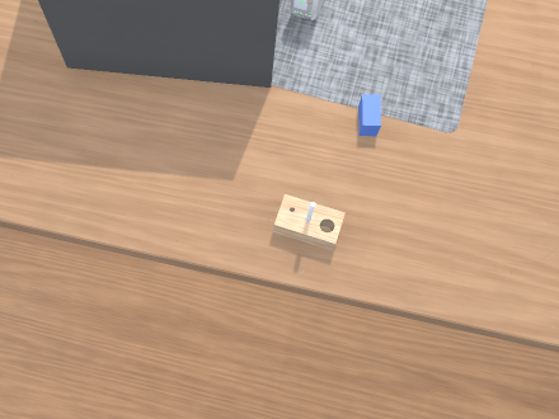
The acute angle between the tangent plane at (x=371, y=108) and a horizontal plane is 0 degrees.
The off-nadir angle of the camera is 22 degrees.
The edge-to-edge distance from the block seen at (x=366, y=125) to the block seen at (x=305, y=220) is 12.0 centimetres.
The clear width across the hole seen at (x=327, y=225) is 1.8 centimetres.
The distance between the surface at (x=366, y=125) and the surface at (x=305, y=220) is 15.1 centimetres.
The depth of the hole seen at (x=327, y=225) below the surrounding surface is 2.4 centimetres.
